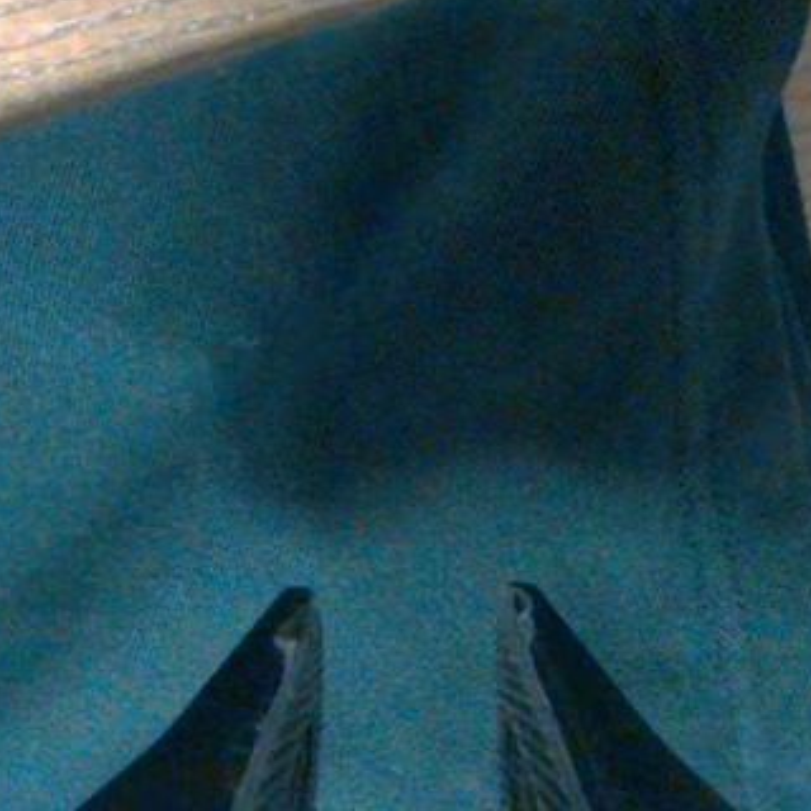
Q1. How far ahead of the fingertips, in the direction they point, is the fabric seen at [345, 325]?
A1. Estimated 5.1 cm.

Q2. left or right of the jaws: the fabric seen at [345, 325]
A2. Left, that's it.

